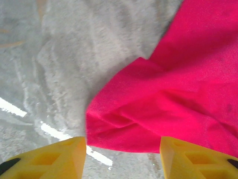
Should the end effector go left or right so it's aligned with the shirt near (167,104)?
In this image, the shirt near (167,104) sits on the gripper's right.

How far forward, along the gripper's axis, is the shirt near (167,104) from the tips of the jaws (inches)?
The gripper's remaining advance to be level with the shirt near (167,104) is 3.1 in.

